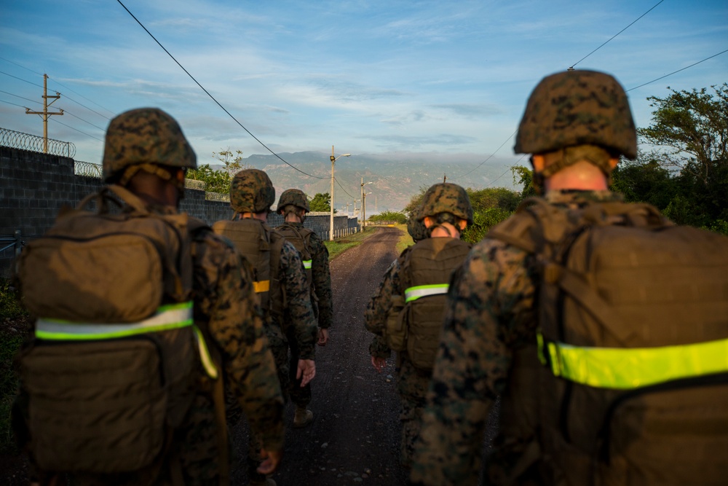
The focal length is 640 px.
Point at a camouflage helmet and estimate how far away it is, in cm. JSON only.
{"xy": [577, 115], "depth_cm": 134.0}
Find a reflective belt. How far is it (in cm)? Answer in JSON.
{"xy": [129, 329], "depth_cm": 132.4}
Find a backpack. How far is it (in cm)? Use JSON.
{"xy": [108, 336], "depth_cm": 130.9}
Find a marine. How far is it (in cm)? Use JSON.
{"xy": [418, 301], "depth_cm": 230.0}
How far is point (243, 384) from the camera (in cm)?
158.3
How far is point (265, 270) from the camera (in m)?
2.65
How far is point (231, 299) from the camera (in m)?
1.53
